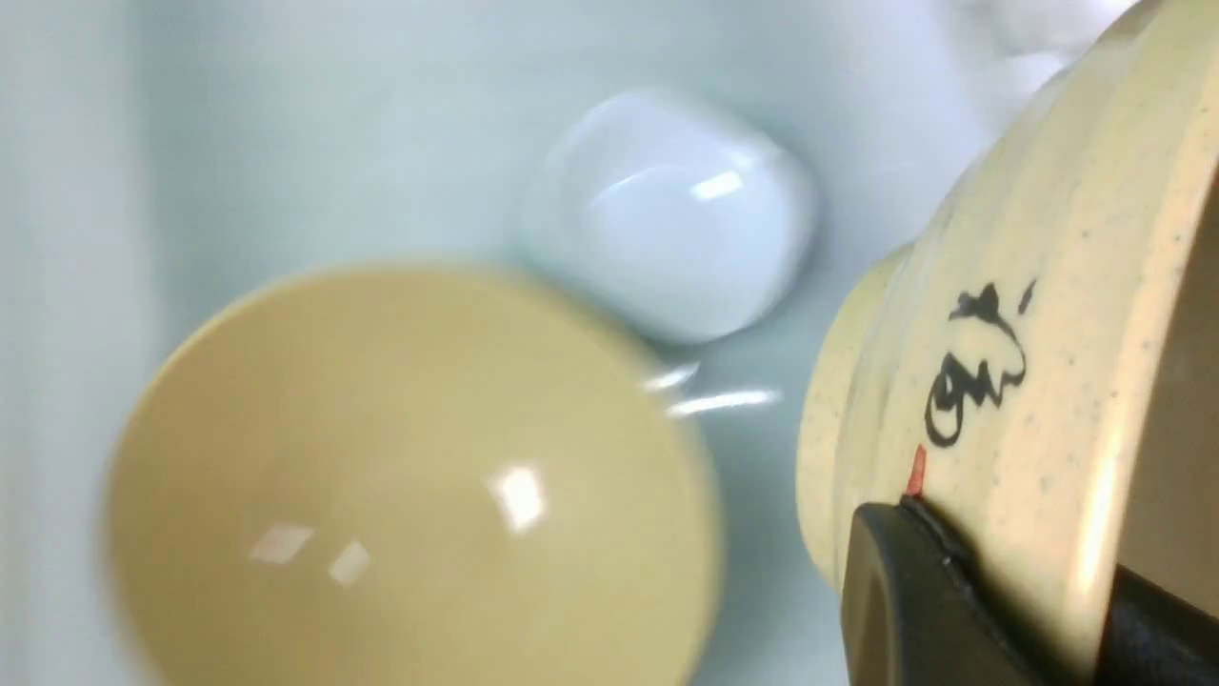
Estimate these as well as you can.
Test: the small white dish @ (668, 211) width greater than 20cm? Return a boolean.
False

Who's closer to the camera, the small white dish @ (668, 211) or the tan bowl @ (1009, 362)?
The tan bowl.

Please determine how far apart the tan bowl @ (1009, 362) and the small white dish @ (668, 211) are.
36.6cm.

